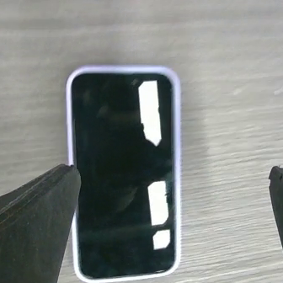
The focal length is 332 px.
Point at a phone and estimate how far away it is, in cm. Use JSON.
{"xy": [125, 174], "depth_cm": 22.9}
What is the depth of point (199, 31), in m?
0.24
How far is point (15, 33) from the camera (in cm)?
21.4
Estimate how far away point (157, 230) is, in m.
0.24
